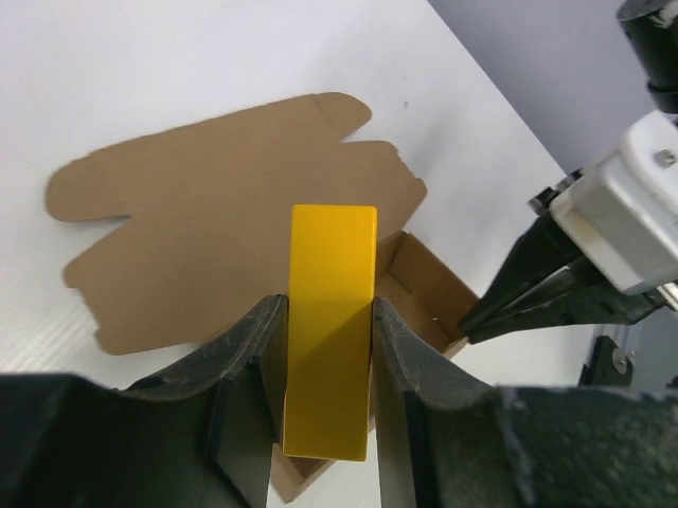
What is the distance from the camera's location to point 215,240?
29.3cm

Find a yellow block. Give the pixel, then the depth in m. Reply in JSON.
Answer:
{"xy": [331, 318], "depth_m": 0.138}

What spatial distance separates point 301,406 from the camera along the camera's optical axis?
0.453 feet

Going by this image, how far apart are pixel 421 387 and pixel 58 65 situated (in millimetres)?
313

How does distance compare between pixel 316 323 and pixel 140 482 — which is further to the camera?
pixel 316 323

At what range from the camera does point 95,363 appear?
0.24 m

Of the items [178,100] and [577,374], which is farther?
[577,374]

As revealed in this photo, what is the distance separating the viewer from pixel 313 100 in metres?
0.36

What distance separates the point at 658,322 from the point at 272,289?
22.91 inches

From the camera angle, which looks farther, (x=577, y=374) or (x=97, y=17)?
(x=577, y=374)

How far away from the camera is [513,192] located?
478mm

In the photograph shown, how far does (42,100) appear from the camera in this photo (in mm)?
256

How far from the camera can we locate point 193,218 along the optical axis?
0.29 metres

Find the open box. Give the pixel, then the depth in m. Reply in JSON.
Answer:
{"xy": [418, 286], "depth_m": 0.361}

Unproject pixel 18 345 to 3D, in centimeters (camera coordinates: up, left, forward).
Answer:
(-4.8, 18.0, 22.7)

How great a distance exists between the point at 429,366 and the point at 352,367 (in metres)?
0.06

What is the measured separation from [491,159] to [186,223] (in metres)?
0.34

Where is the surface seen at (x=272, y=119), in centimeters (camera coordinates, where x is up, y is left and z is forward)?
(11.3, 5.7, 33.6)

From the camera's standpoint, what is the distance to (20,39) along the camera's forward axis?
0.844 feet
